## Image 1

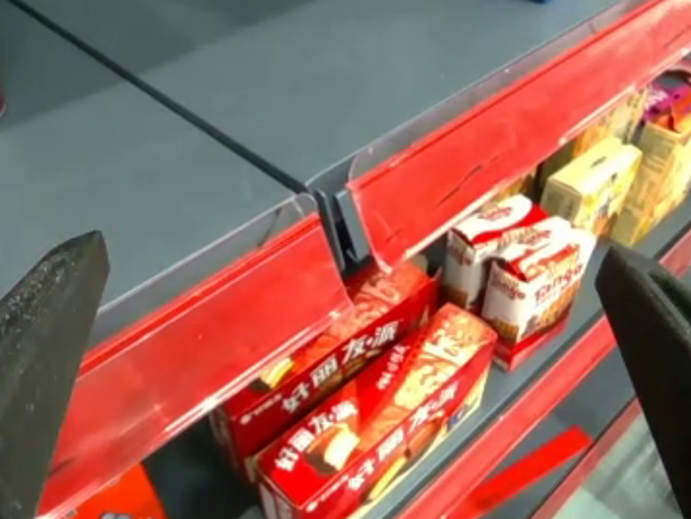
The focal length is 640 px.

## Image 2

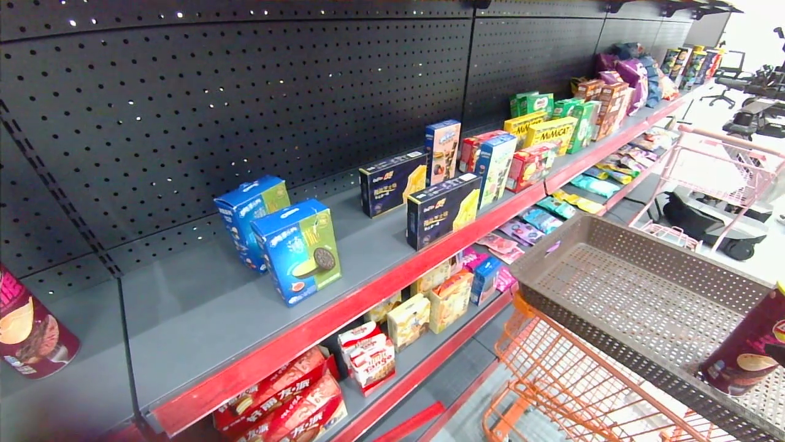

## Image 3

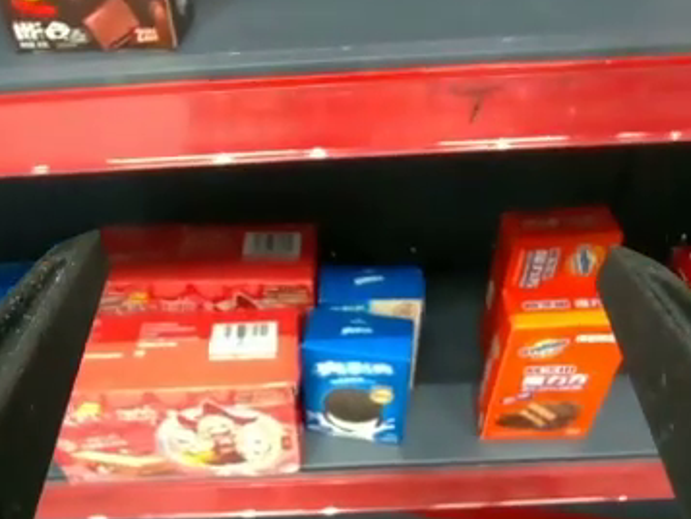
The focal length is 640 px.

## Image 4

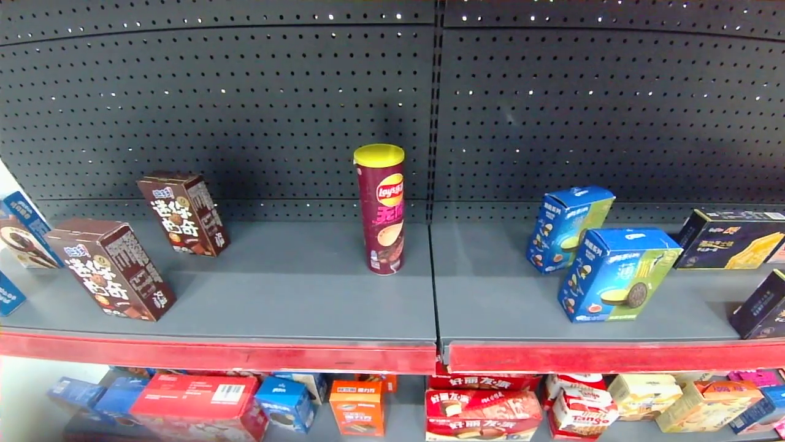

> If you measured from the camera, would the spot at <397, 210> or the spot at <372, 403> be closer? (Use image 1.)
spot at <397, 210>
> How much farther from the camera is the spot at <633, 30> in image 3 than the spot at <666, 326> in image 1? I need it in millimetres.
209
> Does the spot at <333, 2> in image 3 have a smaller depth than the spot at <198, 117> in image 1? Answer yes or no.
No
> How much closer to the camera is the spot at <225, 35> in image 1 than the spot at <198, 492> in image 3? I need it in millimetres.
288
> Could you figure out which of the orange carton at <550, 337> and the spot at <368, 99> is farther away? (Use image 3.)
orange carton at <550, 337>
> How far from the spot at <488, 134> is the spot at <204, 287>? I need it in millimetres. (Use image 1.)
145
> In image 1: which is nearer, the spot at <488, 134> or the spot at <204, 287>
spot at <204, 287>
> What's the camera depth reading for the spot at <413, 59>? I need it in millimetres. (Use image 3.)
298
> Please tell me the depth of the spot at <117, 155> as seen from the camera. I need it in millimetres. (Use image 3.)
310
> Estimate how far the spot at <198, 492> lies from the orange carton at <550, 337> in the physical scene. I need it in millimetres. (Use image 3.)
353
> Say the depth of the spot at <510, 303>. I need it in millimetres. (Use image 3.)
509
